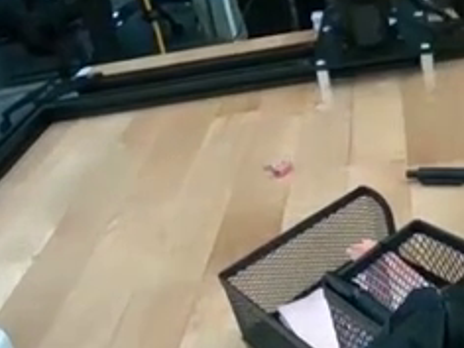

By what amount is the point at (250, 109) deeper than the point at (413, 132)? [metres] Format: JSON {"value_m": 0.132}
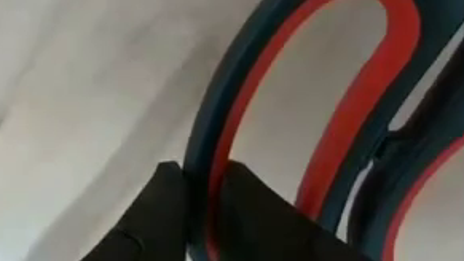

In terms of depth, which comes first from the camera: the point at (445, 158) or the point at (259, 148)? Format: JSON {"value": "point at (445, 158)"}
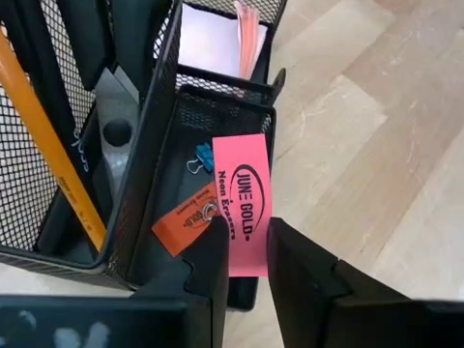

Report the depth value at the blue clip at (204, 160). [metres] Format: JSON {"value_m": 0.189}
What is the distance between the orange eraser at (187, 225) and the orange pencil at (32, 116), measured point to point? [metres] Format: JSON {"value_m": 0.095}
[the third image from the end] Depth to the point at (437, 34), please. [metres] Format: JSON {"value_m": 0.650}
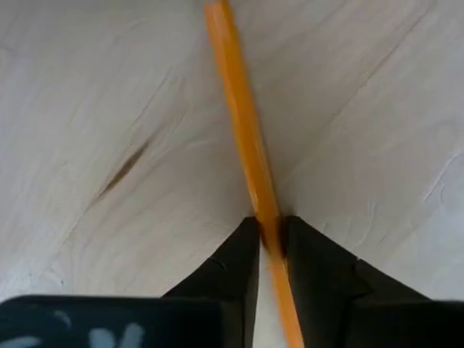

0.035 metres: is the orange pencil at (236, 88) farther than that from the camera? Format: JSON {"value": true}
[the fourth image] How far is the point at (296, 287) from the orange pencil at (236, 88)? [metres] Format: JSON {"value_m": 0.059}
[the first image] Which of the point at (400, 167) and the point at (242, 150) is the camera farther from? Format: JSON {"value": "point at (242, 150)"}
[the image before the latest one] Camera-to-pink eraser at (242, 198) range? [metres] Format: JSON {"value_m": 0.112}
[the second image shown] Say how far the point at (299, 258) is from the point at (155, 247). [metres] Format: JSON {"value_m": 0.018}
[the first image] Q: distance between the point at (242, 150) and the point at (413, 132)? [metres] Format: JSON {"value_m": 0.153}
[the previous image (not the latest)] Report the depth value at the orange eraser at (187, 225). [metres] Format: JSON {"value_m": 0.168}
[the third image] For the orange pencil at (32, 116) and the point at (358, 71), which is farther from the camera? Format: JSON {"value": "point at (358, 71)"}
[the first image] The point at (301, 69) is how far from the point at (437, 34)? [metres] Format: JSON {"value_m": 0.149}
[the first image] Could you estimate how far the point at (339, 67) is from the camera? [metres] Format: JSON {"value_m": 0.667}
